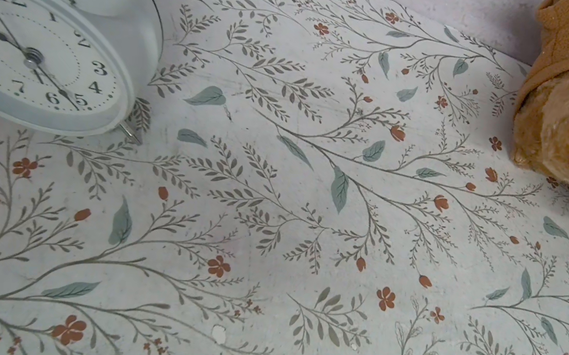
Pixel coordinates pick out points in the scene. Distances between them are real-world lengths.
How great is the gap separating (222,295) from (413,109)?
0.779 feet

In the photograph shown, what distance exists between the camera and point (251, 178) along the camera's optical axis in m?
0.277

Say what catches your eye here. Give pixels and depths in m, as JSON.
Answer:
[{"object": "alarm clock", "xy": [17, 52], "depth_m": 0.226}]

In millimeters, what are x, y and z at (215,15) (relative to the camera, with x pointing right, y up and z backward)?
(-58, 133, -343)

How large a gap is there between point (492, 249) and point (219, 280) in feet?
0.756

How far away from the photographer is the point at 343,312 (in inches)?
9.54

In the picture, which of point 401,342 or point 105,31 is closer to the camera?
point 105,31

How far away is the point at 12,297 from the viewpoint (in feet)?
0.723

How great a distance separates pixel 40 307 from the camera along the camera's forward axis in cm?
22.0

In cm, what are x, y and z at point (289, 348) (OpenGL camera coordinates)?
(0.4, -10.7, -22.7)

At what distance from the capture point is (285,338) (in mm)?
229

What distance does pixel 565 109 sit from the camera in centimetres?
26.7

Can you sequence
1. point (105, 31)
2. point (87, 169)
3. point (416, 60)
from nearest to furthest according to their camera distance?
point (105, 31) < point (87, 169) < point (416, 60)

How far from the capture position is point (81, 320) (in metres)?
0.220

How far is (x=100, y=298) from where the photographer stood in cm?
22.6

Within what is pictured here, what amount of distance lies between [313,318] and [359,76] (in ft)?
0.714

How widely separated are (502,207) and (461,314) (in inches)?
4.42

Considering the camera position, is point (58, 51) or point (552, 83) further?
point (552, 83)
